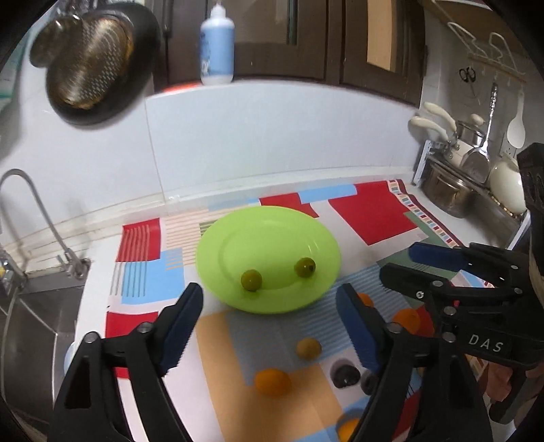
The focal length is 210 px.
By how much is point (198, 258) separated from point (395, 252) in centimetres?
34.2

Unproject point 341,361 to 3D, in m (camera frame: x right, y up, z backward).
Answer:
(0.083, -0.153, -0.199)

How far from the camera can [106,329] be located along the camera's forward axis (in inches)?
7.59

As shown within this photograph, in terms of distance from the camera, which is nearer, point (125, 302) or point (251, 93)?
point (125, 302)

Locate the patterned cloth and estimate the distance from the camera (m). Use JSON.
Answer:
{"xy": [374, 210], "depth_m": 0.432}

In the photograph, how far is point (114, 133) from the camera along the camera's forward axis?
0.257m

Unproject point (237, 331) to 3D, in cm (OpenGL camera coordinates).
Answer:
(-3.9, -12.3, -23.1)

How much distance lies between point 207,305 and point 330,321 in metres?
0.163

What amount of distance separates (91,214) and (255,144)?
0.375 metres

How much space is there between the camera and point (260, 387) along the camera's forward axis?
16.4 centimetres

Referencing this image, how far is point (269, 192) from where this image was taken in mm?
427

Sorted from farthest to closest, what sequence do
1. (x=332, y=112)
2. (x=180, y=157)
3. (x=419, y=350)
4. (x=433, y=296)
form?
(x=332, y=112)
(x=180, y=157)
(x=433, y=296)
(x=419, y=350)

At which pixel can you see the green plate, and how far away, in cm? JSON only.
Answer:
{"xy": [269, 224], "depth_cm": 37.4}

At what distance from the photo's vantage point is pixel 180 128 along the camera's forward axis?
0.302m

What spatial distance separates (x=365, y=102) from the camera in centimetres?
36.8

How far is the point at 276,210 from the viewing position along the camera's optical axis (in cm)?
39.0

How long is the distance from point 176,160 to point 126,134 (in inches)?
4.28

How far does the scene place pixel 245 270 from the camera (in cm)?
29.9

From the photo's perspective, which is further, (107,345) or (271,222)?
(271,222)
